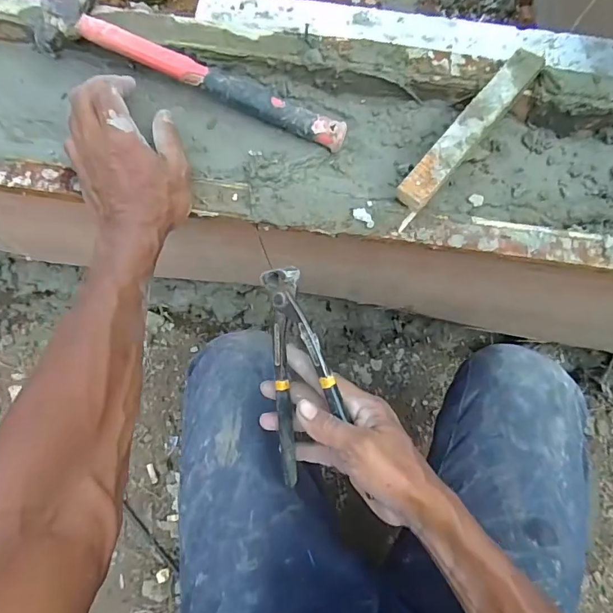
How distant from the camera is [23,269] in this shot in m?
0.816

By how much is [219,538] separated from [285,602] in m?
0.086

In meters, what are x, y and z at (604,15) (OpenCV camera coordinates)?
(0.491, -0.480, 0.727)

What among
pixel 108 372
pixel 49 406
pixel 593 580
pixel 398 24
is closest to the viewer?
pixel 49 406

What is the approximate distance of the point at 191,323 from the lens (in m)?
0.803

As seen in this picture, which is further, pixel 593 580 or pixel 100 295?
pixel 593 580

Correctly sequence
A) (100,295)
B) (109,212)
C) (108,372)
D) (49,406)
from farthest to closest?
(109,212) → (100,295) → (108,372) → (49,406)

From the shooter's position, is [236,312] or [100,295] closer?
[100,295]

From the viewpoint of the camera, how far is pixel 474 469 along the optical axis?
1.485 ft

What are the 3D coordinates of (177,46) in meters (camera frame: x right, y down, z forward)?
(-0.133, -0.268, 0.454)

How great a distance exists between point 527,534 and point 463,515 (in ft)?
0.341

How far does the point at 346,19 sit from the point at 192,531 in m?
0.680

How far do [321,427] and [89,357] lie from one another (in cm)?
19.2

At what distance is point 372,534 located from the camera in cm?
48.0

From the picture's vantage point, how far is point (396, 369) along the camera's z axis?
785mm

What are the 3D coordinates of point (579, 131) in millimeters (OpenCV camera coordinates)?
(305, -195, 496)

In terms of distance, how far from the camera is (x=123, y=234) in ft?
1.269

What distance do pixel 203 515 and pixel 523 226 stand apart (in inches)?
17.12

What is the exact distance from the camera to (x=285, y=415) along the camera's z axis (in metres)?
0.440

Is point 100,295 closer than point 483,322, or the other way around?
point 100,295

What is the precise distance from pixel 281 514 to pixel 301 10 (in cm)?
65.2

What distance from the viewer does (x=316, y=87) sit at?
485 mm

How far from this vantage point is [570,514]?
16.77 inches
